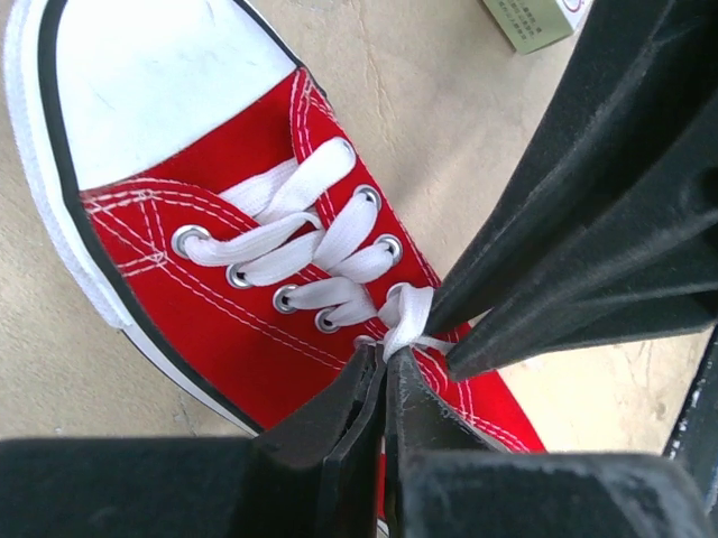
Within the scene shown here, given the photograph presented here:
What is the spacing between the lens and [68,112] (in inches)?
4.62

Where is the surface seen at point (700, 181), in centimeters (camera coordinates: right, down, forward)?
(6.3, -1.6, 8.2)

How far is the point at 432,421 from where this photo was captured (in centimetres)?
8.4

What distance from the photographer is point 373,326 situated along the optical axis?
0.515 ft

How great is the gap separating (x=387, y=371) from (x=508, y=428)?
0.070 metres

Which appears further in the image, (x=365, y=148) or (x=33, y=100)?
(x=365, y=148)

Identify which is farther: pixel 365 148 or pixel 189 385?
pixel 365 148

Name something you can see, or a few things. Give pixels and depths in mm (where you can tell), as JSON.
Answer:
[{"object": "shoe", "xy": [210, 304], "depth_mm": 139}, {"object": "small box", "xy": [536, 17]}]

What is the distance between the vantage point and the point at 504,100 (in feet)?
0.796

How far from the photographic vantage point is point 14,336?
143mm

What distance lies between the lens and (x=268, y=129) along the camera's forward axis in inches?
5.32

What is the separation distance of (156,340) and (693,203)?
13.1 centimetres

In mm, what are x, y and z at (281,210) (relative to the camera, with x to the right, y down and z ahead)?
(-21, -16, 138)

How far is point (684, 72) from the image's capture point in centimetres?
9.2

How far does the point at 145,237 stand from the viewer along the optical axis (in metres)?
0.127

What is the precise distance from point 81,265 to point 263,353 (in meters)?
0.053

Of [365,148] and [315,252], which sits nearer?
[315,252]

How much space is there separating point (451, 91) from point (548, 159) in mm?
129
